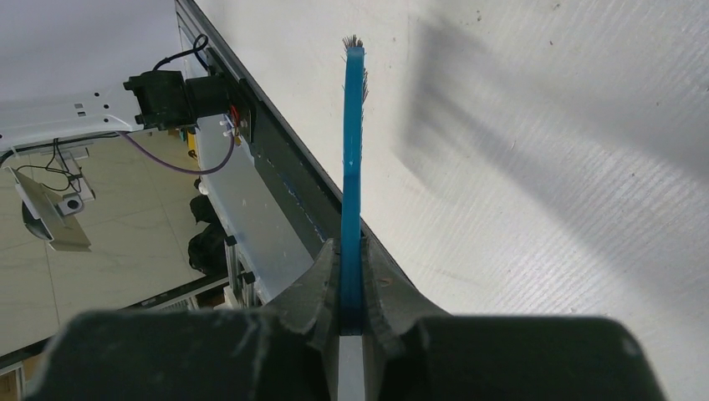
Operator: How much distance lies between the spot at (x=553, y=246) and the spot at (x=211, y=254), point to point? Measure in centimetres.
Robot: About 279.6 cm.
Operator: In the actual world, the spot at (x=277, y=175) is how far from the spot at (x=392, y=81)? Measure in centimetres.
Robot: roughly 30.5 cm
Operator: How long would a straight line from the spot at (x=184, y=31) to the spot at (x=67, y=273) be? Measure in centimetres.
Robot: I'd say 256.2 cm.
